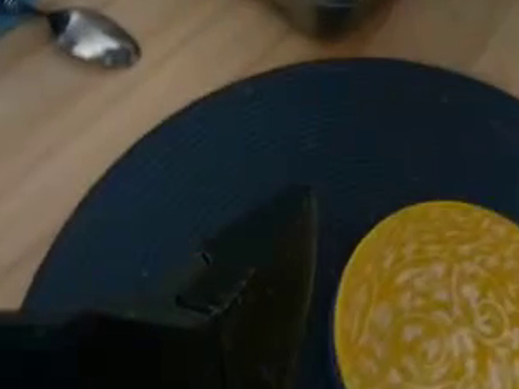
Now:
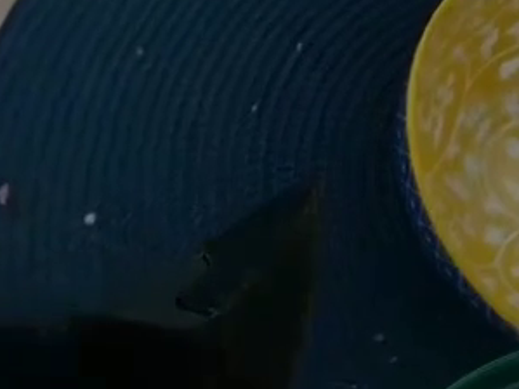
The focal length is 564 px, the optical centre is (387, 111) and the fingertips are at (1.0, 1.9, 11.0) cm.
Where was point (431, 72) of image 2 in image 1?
[351, 284]
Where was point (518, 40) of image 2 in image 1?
[408, 257]
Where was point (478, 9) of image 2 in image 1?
[380, 242]
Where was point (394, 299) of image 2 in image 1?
out of view
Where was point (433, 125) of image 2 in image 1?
[351, 322]
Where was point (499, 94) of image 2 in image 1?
[397, 294]
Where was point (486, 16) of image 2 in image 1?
[386, 244]
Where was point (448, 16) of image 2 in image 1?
[360, 254]
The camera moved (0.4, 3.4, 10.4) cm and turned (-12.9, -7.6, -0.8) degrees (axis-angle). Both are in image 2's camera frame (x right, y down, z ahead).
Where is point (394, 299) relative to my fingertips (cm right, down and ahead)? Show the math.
In image 1: out of view, so can't triangulate
Depth by eye ~ 18.4 cm
Right of the camera = (x - centre x) * depth / focal length = (394 - 387) * 18.4 / 564 = 0.2 cm
Down from the camera = (y - centre y) * depth / focal length = (299 - 111) * 18.4 / 564 = 6.1 cm
From the fingertips = (right, down, depth) - fingertips = (0.2, 6.1, 18.4) - (1.0, 1.9, 11.0) = (-0.8, 4.2, 7.4) cm
Between the fingers? no
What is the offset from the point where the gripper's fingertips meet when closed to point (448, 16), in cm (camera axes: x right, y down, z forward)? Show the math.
In image 1: (360, 254)
Lens distortion: small
Corrected for the turn = (360, 254) rotated by (12.9, 7.6, 0.8) degrees = (434, 124)
Disparity in y = 124 - 16 = 108 px
Pixels from centre = 124 - 111 = 13 px
Depth = (focal length * move down - pixels from centre * move ahead) / disparity = (564 * 3.4 - 13 * 10.4) / 108 = (1917.6 - 135.2) / 108 = 1782.4 / 108 = 16.5 cm
Right of the camera = (x - centre x) * depth / focal length = (448 - 387) * 16.5 / 564 = 1.8 cm
Down from the camera = (y - centre y) * depth / focal length = (16 - 111) * 16.5 / 564 = -2.8 cm
From the fingertips = (right, down, depth) - fingertips = (1.8, -2.8, 16.5) - (1.0, 1.9, 11.0) = (0.8, -4.7, 5.5) cm
Between the fingers? no
